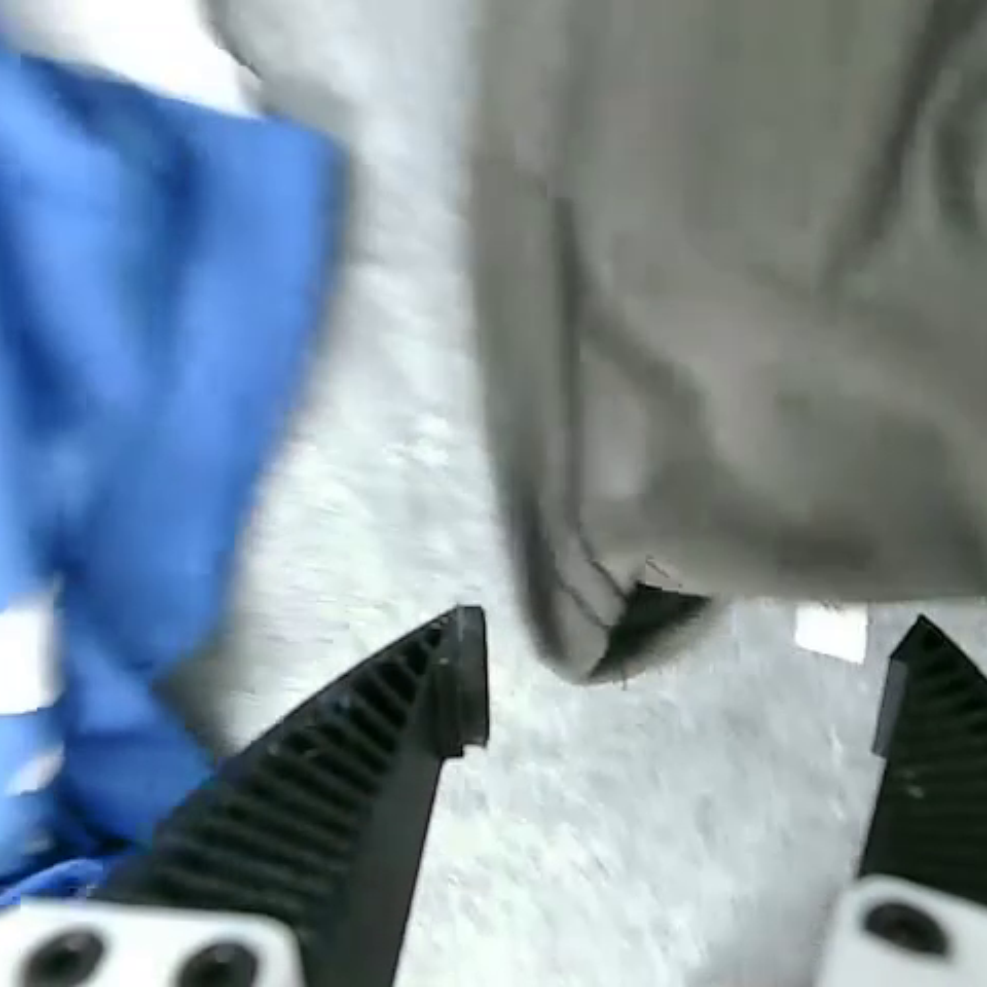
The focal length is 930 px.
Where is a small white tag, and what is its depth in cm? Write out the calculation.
Pixel: (831, 632)
Opposite edges: (794, 631), (866, 635)
Apparent size = √((866 − 794)² + (635 − 631)²) = 72 px
Physical size ≈ 1.7 cm
Distance = focal length × physical size / apparent size = 930 × 1.7 / 72 = 22.0 cm
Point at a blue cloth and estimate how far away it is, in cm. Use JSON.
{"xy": [110, 251], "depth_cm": 13.6}
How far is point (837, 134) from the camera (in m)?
0.155
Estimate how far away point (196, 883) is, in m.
0.082
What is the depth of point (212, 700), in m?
0.227
